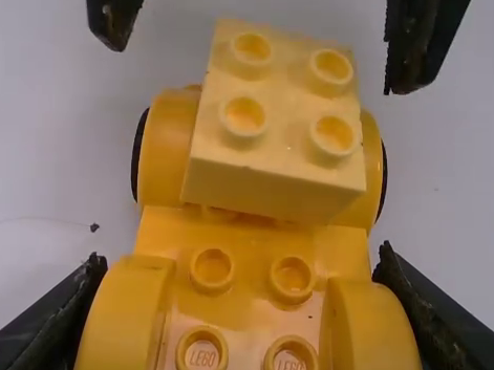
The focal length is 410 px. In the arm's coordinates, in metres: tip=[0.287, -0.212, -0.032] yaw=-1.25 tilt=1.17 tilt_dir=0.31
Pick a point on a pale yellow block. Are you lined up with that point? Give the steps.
Pale yellow block: pixel (273, 128)
Going straight down, the gripper lands at: (231, 280)
Error right in the picture ≈ 0.007 m
Error up in the picture ≈ 0.016 m
Picture right, in the arm's axes = (cos(yaw), sin(yaw)) = (cos(-1.25), sin(-1.25)) = (0.315, -0.949)
Picture up, in the arm's axes = (-sin(yaw), cos(yaw)) = (0.949, 0.315)
Move = error right * picture right + error up * picture up = 0.007 * (0.315, -0.949) + 0.016 * (0.949, 0.315) = (0.017, -0.002) m
Target = tip + move = (0.287, -0.212) + (0.017, -0.002) = (0.304, -0.214) m
Distance to move = sqrt(0.017^2 + (-0.002)^2) = 0.017 m
Lined up (within 0.02 m)? 0.017 < 0.02, so yes
